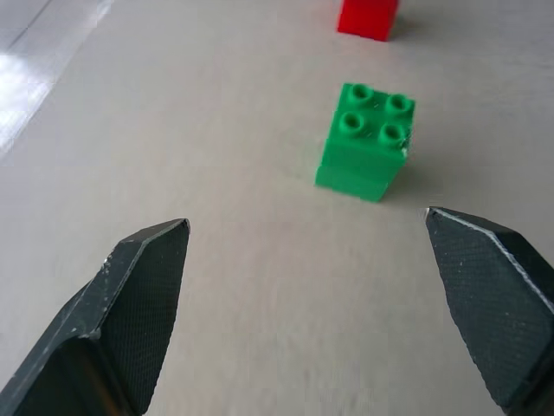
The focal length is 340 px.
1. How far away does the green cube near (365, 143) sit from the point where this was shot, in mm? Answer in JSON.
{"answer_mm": 132}
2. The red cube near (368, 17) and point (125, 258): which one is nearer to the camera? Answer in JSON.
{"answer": "point (125, 258)"}
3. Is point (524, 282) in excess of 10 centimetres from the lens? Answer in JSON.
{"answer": false}
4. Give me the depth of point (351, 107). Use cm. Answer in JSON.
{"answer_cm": 14.1}
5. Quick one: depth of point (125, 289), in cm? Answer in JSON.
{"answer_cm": 6.3}
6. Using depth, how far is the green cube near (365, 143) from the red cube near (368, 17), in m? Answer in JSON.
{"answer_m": 0.106}
